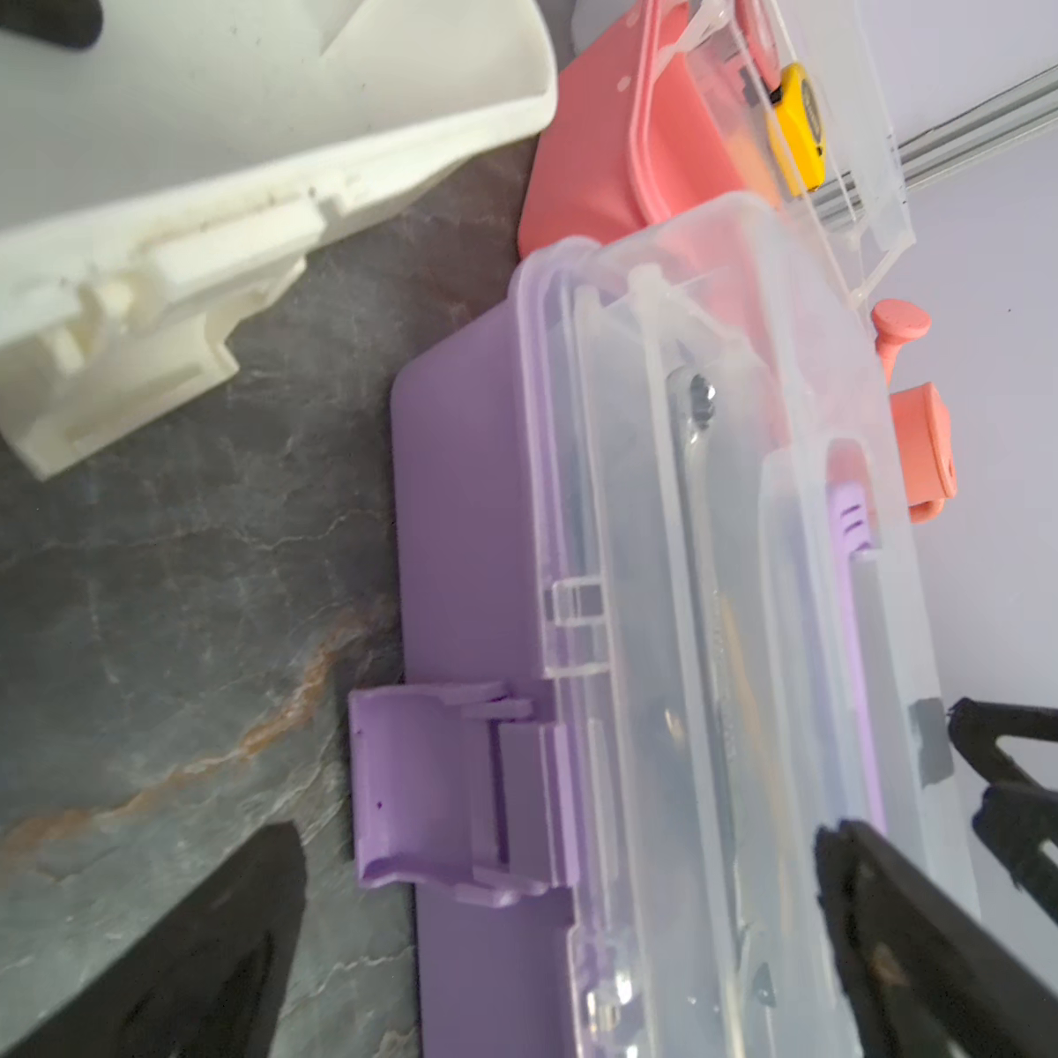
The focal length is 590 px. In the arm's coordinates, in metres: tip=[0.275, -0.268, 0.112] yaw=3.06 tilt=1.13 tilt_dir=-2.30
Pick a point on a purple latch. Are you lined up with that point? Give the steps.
Purple latch: pixel (429, 789)
Where the gripper would land, going straight down: (262, 818)
Offset right in the image ≈ 0.031 m
Offset up in the image ≈ 0.007 m
Image right, in the arm's axes = (cos(yaw), sin(yaw)) = (cos(3.06), sin(3.06)) = (-0.997, 0.082)
Image up, in the arm's axes = (-sin(yaw), cos(yaw)) = (-0.082, -0.997)
Move = offset right * image right + offset up * image up = 0.031 * (-0.997, 0.082) + 0.007 * (-0.082, -0.997) = (-0.031, -0.004) m
Target = tip + move = (0.275, -0.268) + (-0.031, -0.004) = (0.244, -0.272) m
Distance to move = sqrt((-0.031)^2 + (-0.004)^2) = 0.031 m
Lined up (within 0.02 m)? 0.031 >= 0.02, so no
